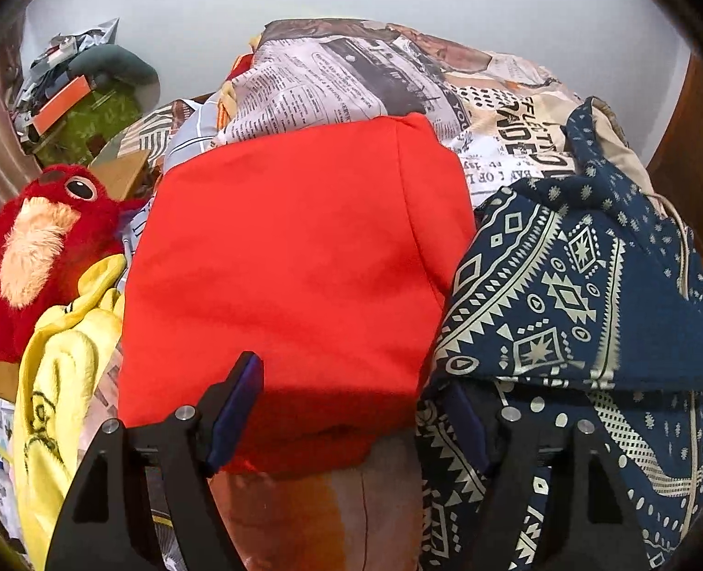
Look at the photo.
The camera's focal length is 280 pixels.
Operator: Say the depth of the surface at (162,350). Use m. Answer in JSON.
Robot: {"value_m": 0.124}
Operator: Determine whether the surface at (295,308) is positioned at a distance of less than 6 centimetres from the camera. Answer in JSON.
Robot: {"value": false}
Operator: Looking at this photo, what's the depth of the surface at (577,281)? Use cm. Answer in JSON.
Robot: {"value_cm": 12.7}
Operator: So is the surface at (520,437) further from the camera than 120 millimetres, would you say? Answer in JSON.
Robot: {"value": false}
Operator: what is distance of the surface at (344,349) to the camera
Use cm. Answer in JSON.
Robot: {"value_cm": 13.2}
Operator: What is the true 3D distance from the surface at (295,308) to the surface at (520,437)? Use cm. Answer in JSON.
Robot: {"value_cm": 11.4}
